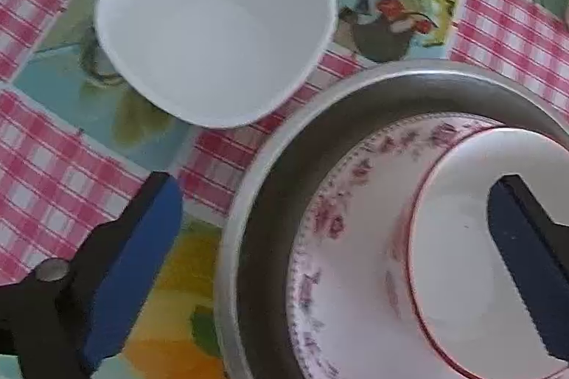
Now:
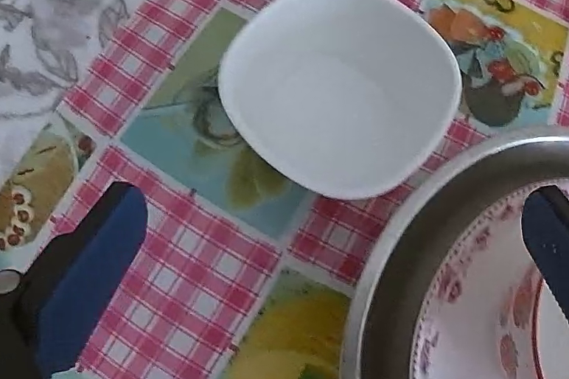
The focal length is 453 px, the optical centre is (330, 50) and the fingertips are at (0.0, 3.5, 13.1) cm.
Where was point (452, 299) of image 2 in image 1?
[334, 235]
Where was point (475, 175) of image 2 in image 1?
[353, 108]
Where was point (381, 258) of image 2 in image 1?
[251, 188]
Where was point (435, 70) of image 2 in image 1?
[309, 2]
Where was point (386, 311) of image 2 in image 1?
[263, 245]
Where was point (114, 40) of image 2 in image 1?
out of view
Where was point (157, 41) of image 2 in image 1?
out of view
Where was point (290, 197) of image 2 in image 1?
[174, 134]
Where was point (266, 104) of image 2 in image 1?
[141, 39]
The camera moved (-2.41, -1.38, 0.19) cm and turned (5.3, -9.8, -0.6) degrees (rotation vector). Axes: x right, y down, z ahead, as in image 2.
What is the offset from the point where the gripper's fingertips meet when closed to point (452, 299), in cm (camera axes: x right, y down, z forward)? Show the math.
In image 1: (334, 235)
Lens distortion: too large to triangulate
Depth by eye ≈ 18.5 cm
Right of the camera ≈ 5.8 cm
Down from the camera ≈ 11.8 cm
Offset = (right, down, depth) - fingertips = (5.8, 11.8, 18.5) - (0.0, 3.5, 13.1) = (5.8, 8.3, 5.4) cm
If I closed now, would that point be between the fingertips? no
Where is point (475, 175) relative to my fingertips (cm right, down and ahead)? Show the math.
In image 1: (353, 108)
Lens distortion: too large to triangulate
Depth by eye ≈ 20.5 cm
Right of the camera ≈ 7.0 cm
Down from the camera ≈ 6.0 cm
Offset = (right, down, depth) - fingertips = (7.0, 6.0, 20.5) - (0.0, 3.5, 13.1) = (7.0, 2.5, 7.4) cm
If I closed now, would that point be between the fingertips? no
